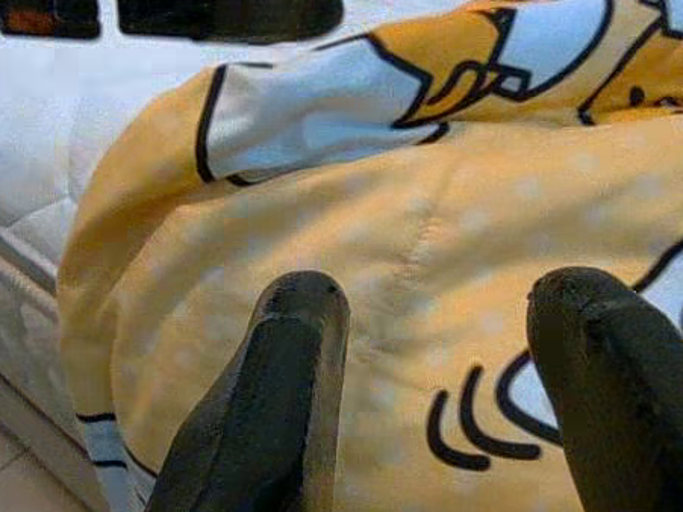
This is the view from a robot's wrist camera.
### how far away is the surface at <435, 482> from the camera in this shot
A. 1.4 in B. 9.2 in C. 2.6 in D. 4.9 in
B.

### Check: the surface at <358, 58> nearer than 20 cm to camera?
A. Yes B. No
B.

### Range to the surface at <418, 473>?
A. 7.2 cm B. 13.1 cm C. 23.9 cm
C.

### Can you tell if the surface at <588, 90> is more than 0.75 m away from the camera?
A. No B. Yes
A.

